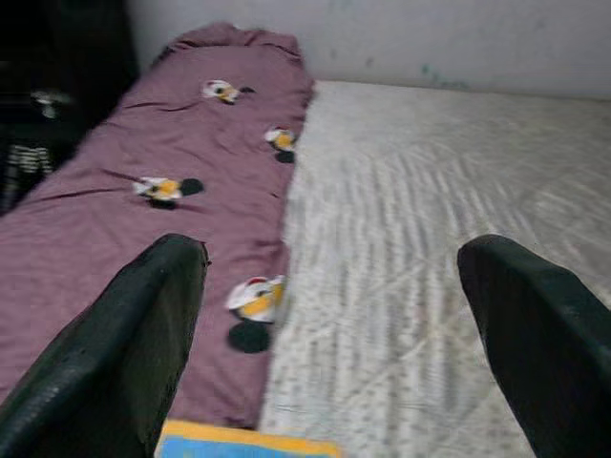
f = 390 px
(1) How far back from the lens is pixel column 397, row 307?
(a) 290 mm
(b) 548 mm
Solution: (b) 548 mm
(2) Find the distance between pixel column 367, row 433 and the camera.
(a) 413 mm
(b) 230 mm
Solution: (a) 413 mm
(3) which of pixel column 551, row 169 and pixel column 289, row 287 does the camera see from farther away
(a) pixel column 551, row 169
(b) pixel column 289, row 287
Solution: (a) pixel column 551, row 169
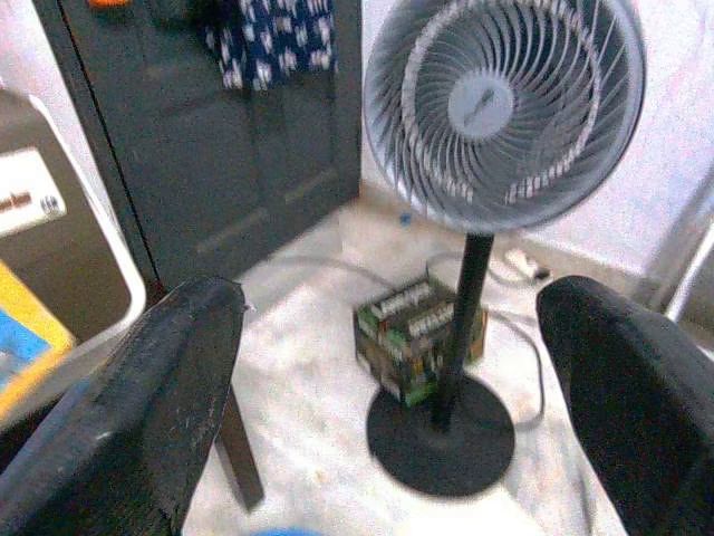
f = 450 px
(4) How far back from the lens is pixel column 667, row 341?
(a) 33 mm
(b) 8 mm
(c) 69 mm
(d) 16 mm
Solution: (c) 69 mm
(5) Find the distance between pixel column 114, row 315 and the camera.
(a) 410 mm
(b) 287 mm
Solution: (a) 410 mm
(6) which of pixel column 174, row 139 and pixel column 74, row 251 does the camera see from farther away
(a) pixel column 74, row 251
(b) pixel column 174, row 139
Solution: (b) pixel column 174, row 139
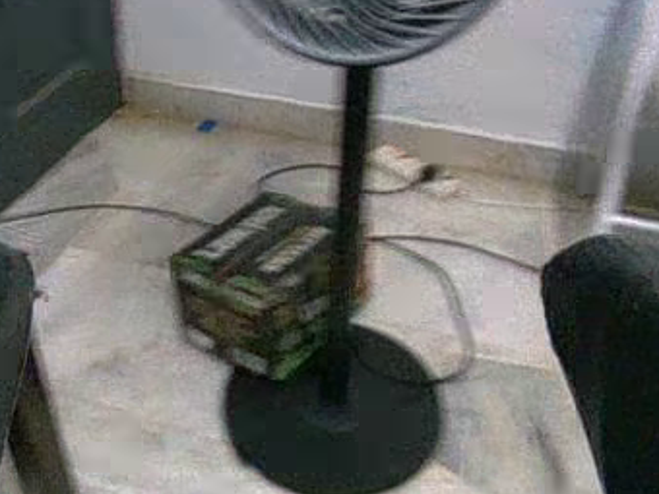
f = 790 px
(7) How far back from the lens is pixel column 173, row 369?
(a) 2184 mm
(b) 523 mm
(c) 1069 mm
(d) 256 mm
Solution: (c) 1069 mm
(8) Find the distance between pixel column 392, row 477 and the camera.
(a) 595 mm
(b) 234 mm
(c) 950 mm
(d) 373 mm
Solution: (c) 950 mm
(9) which of pixel column 627, row 460 and pixel column 396, row 438 does the camera see from farther away
(a) pixel column 396, row 438
(b) pixel column 627, row 460
Solution: (a) pixel column 396, row 438
